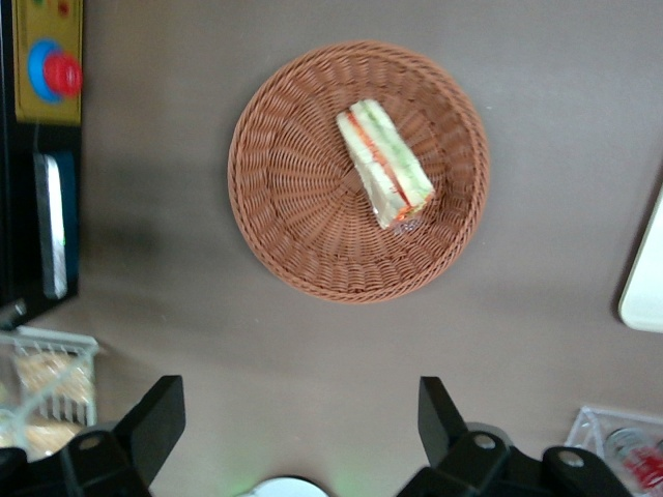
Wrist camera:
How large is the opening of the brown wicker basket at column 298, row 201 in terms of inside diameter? about 11in
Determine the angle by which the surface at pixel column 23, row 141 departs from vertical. about 0 deg
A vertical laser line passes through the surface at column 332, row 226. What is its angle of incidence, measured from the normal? about 4 deg
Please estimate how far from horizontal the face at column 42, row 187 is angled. about 2 deg
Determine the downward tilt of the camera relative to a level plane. about 73 deg
